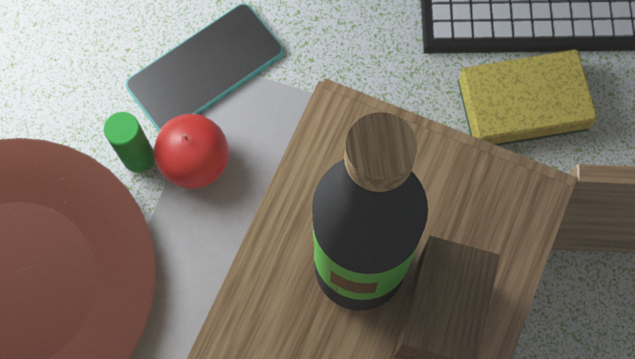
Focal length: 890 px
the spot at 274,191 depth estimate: 60.6 centimeters
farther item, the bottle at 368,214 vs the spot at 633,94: The spot at 633,94
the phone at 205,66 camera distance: 83.9 centimeters
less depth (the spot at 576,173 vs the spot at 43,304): The spot at 576,173
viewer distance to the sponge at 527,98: 80.5 centimeters
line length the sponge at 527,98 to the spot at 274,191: 30.7 centimeters
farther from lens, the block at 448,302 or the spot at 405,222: The block at 448,302
